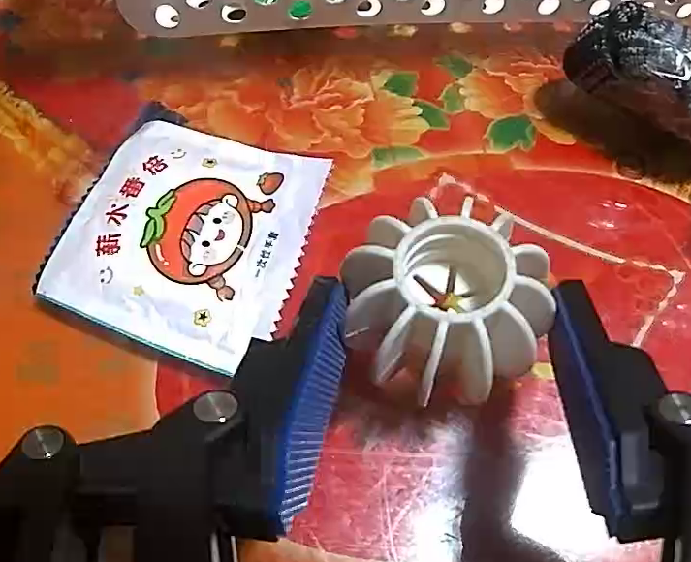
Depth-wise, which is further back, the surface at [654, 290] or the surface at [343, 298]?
The surface at [654, 290].
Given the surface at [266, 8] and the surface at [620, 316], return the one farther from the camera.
The surface at [266, 8].
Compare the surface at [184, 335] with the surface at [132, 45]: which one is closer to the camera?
The surface at [184, 335].
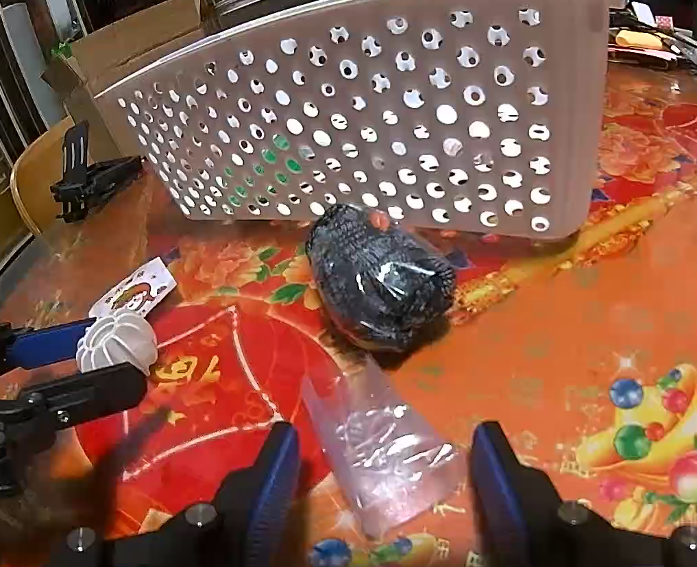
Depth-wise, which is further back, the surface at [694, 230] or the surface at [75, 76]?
The surface at [75, 76].
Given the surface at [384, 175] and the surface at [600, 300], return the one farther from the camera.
The surface at [384, 175].
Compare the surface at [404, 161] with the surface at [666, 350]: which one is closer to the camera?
The surface at [666, 350].
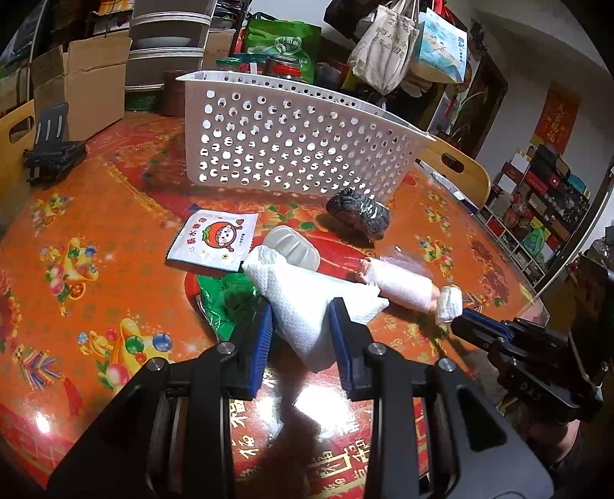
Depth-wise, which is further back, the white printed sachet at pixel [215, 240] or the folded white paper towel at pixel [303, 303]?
The white printed sachet.
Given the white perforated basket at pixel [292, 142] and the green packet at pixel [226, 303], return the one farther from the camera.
The white perforated basket.
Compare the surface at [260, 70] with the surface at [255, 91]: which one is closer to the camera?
The surface at [255, 91].
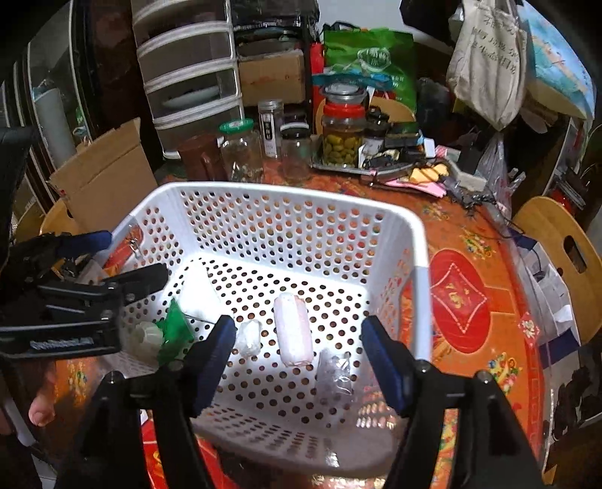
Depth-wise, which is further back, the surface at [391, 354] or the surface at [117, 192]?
The surface at [117, 192].
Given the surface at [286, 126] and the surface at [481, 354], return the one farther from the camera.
The surface at [286, 126].
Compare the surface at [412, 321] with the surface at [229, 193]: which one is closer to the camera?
The surface at [412, 321].
